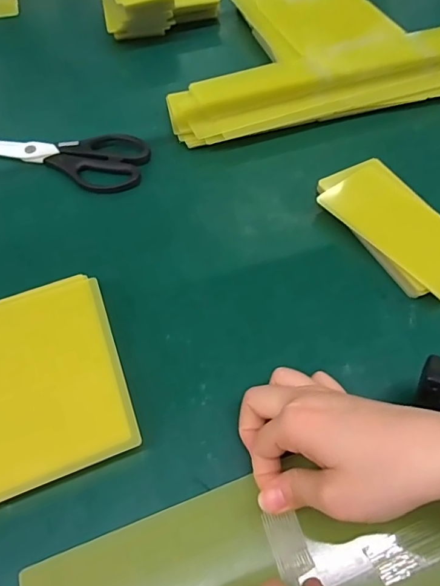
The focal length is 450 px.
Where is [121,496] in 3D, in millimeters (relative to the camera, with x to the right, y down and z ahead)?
(-59, 122, 283)

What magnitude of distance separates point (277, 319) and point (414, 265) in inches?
4.59

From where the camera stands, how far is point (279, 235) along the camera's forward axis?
0.391 m

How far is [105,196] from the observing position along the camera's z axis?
1.359ft

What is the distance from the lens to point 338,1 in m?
0.570

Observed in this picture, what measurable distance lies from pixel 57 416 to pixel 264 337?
0.151 meters

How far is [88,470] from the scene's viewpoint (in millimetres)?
288

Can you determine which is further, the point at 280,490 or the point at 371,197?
the point at 371,197

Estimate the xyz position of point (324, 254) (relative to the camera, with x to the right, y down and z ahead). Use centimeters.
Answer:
(8.9, -3.3, 38.2)

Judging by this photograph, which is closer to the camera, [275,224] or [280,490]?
[280,490]

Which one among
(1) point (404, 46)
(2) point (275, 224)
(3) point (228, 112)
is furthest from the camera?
(1) point (404, 46)

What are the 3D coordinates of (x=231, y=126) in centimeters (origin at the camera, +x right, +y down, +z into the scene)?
(1.2, -16.6, 43.7)

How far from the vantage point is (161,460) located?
0.961 feet

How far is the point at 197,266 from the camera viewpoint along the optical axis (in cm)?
37.2

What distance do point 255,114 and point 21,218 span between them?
0.247 m

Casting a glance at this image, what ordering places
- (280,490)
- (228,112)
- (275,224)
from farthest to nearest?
(228,112) → (275,224) → (280,490)

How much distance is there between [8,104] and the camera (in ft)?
1.653

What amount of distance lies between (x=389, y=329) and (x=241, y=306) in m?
0.112

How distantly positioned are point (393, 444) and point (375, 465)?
13 mm

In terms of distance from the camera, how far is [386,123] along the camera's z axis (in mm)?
462

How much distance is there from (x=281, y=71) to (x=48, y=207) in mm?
292

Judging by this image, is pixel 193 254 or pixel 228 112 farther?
pixel 228 112

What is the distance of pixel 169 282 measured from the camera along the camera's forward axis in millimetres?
364
